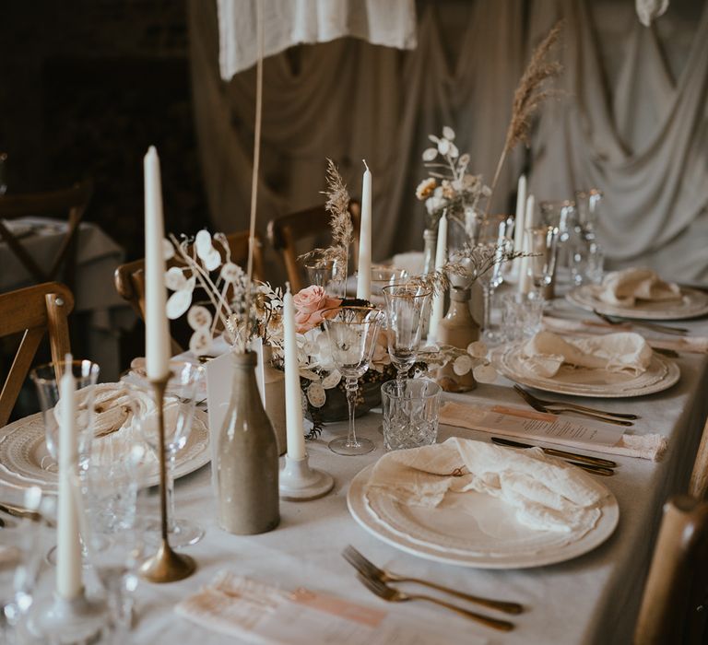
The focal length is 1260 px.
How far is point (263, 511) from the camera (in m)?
1.272
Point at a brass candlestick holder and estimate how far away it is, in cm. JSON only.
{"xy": [165, 554], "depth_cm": 120.3}
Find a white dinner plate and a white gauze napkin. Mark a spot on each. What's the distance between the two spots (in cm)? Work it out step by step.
White dinner plate: at (472, 529), depth ~ 127.6 cm
White gauze napkin: at (495, 477), depth ~ 135.9 cm
Gap across the image ~ 5.3 cm
Depth gap = 135.9 - 127.6 = 8.3 cm
Distance = sqrt(gap across the image**2 + depth gap**2) = sqrt(5.3**2 + 8.3**2) = 9.8 cm
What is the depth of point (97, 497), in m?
1.211
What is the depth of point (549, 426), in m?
1.583
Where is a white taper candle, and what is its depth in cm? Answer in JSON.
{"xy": [65, 494], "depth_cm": 105.0}
